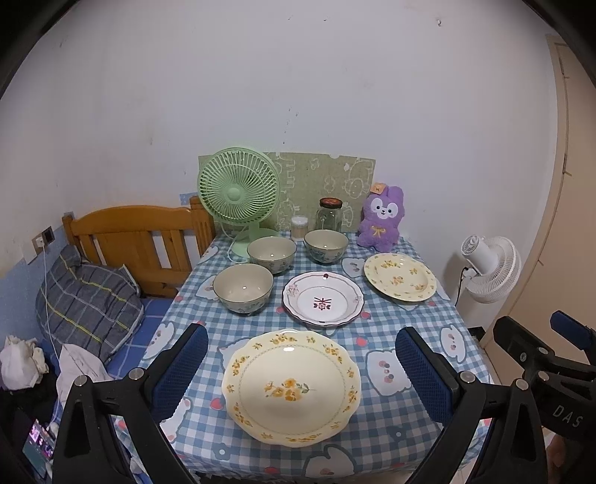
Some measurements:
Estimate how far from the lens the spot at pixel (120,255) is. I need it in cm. 85.4 cm
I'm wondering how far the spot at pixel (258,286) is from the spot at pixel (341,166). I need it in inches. 18.9 in
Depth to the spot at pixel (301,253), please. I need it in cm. 71.0 cm
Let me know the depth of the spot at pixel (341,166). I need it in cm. 70.9 cm
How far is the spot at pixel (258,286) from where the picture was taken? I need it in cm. 50.4 cm
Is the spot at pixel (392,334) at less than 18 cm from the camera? No
